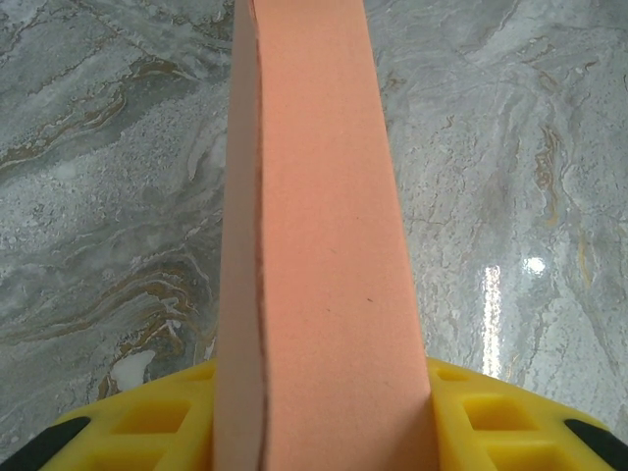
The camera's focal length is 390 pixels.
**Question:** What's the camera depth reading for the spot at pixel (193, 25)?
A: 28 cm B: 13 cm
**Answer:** A

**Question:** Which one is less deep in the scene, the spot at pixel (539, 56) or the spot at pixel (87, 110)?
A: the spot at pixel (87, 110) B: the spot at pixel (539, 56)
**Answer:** A

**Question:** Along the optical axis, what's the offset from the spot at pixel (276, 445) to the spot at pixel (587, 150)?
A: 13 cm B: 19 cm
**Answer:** B

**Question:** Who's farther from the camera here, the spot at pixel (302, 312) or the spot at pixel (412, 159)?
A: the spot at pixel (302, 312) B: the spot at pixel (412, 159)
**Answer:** B

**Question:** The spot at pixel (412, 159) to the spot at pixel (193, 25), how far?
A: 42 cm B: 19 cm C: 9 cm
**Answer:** B

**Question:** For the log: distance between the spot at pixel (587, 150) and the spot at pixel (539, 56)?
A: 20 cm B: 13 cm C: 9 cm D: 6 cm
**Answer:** C

